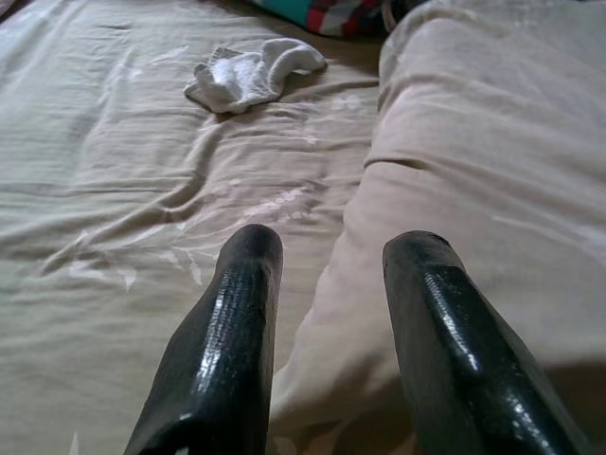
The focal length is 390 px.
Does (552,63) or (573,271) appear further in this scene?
(552,63)

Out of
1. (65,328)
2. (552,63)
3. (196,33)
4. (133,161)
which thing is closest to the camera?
(65,328)

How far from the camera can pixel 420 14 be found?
0.512 m

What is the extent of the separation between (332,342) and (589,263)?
13.1 cm

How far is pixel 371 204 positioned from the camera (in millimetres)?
268

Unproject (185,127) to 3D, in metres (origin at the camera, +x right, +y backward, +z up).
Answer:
(-0.164, -0.503, 0.132)

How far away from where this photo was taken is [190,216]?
394mm

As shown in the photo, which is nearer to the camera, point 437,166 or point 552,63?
point 437,166

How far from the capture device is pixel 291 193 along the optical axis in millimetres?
425

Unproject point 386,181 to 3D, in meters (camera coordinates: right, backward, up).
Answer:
(0.056, -0.279, 0.034)

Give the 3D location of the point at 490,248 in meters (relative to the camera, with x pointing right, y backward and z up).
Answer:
(0.093, -0.198, -0.011)

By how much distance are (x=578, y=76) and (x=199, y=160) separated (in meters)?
0.396

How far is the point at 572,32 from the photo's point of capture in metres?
0.418

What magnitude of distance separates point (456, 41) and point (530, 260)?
34.1 cm

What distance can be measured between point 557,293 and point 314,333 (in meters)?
0.116

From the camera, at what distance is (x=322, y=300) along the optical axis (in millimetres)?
223

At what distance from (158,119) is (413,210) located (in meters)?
0.406

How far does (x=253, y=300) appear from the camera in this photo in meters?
0.066

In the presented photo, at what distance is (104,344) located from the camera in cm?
28.9

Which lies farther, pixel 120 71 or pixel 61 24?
pixel 61 24

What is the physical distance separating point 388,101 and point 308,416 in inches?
13.33

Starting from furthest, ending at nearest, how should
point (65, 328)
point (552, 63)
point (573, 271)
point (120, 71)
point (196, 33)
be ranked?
point (196, 33), point (120, 71), point (552, 63), point (65, 328), point (573, 271)

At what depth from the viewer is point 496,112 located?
313mm
